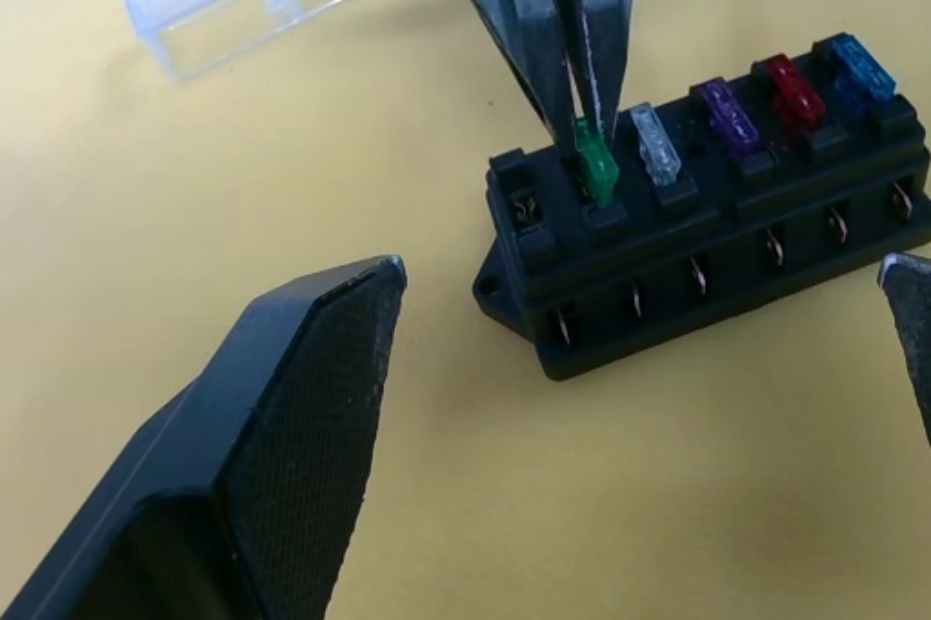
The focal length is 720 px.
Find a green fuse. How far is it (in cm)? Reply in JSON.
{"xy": [597, 171], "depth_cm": 14.8}
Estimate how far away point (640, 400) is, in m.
0.154
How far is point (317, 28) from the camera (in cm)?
25.6
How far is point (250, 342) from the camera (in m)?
0.071
